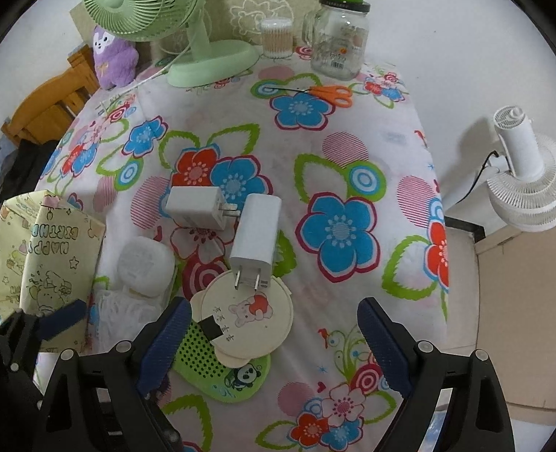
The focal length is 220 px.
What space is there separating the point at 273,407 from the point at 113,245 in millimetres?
231

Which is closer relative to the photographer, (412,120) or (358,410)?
(358,410)

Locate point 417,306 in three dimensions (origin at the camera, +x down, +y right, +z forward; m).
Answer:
(0.073, 0.130, 0.170)

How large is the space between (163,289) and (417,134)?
1.138 ft

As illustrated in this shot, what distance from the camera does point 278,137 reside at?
0.802 ft

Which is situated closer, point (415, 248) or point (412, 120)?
point (415, 248)

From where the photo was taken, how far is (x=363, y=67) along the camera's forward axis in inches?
12.43

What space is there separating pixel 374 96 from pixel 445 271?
0.264 meters

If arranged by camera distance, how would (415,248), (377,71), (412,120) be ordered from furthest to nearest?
(377,71)
(412,120)
(415,248)

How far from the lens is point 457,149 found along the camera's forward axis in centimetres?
49.3

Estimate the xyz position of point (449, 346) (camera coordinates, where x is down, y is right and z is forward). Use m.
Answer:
(0.578, 0.854, 0.742)

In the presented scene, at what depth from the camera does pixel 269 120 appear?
0.256 m

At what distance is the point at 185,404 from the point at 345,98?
0.407m

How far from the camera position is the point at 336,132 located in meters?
0.246

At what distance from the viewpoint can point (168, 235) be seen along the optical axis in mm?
203

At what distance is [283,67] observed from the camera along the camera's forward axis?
1.019 ft

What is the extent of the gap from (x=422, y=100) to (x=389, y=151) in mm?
354

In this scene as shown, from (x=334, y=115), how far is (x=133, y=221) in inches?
10.77

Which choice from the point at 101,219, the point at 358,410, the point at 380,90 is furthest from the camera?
the point at 380,90

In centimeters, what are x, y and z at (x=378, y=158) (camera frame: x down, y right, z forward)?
(-7.8, 11.4, 23.1)

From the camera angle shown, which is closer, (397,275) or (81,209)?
(397,275)

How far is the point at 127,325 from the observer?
135 mm

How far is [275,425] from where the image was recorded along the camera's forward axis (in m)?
0.135
